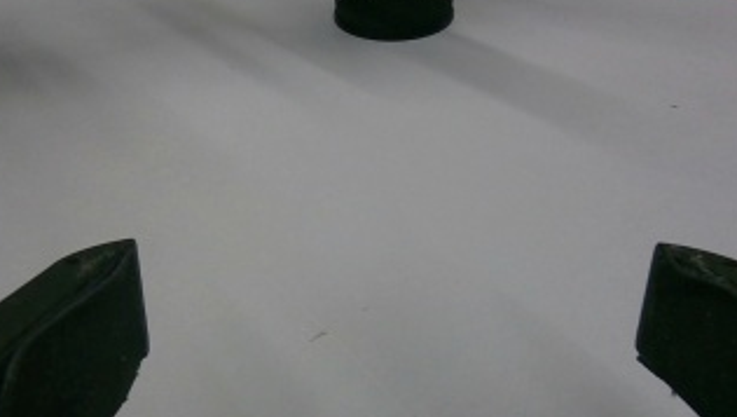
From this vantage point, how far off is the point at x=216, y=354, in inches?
Approximately 6.5 inches.

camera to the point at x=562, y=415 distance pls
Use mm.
I'd say 149 millimetres.

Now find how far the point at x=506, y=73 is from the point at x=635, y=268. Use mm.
151 millimetres or so.

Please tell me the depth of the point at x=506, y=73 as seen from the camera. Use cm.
Maybe 30.1 centimetres.

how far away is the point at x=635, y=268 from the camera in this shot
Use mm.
190 millimetres or so.

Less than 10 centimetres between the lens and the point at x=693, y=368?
Yep.

